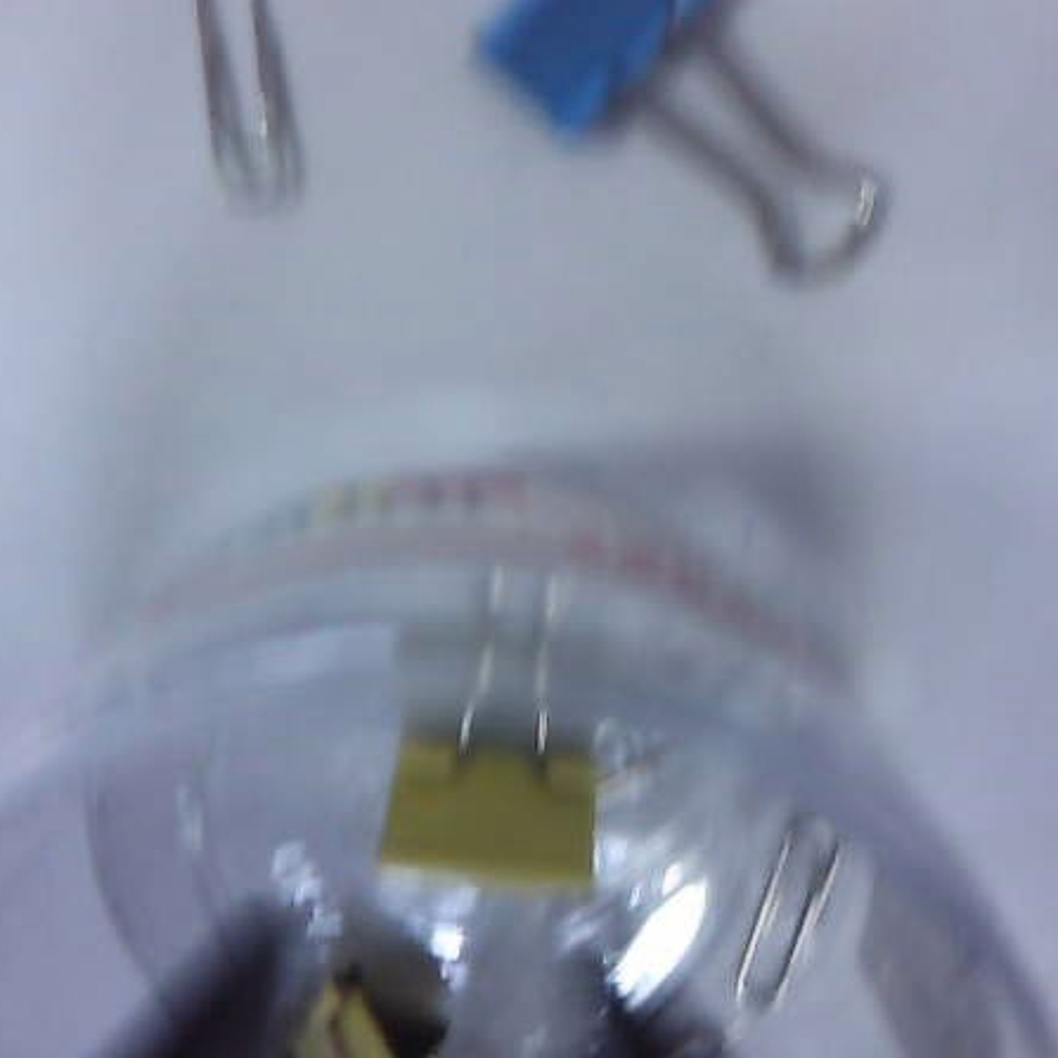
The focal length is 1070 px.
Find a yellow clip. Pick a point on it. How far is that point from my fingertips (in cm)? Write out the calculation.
Where the fingertips would meet: at (445, 905), depth ≈ 9.6 cm
Yellow clip: at (493, 815), depth ≈ 12.9 cm
Forward = object depth − fingertip depth = 12.9 − 9.6 = 3.3 cm
Right of the fingertips ≈ 0.3 cm
Down from the fingertips ≈ 0.2 cm
Distance = √(forward² + right² + down²) = √(3.3² + 0.3² + 0.2²) = 3.3 cm
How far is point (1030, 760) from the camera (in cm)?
14.2
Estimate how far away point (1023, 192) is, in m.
0.127
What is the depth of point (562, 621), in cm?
13.5
